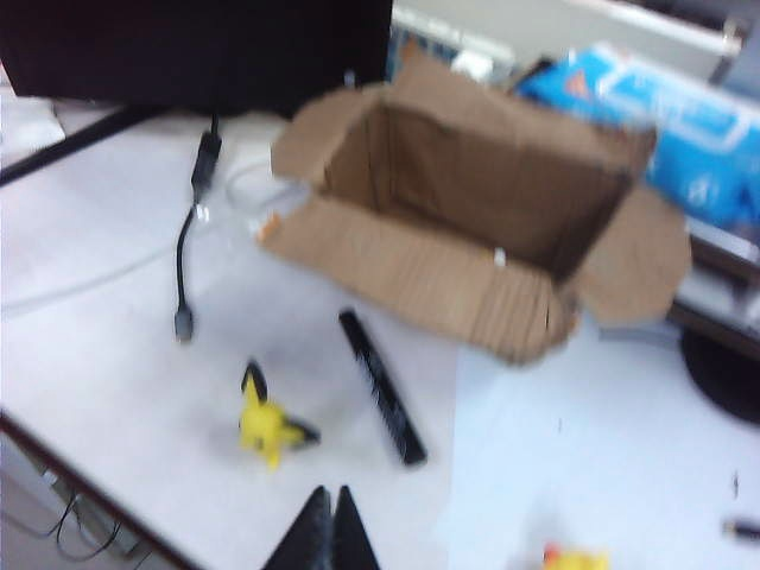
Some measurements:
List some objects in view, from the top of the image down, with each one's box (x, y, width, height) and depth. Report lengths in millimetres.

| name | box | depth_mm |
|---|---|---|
| black monitor | [0, 0, 392, 115] | 519 |
| blue plastic package | [518, 45, 242, 182] | 398 |
| cardboard box | [265, 56, 425, 306] | 460 |
| black cable | [175, 114, 46, 228] | 567 |
| black marker | [340, 309, 86, 157] | 375 |
| yellow toy figurine | [240, 361, 79, 108] | 334 |

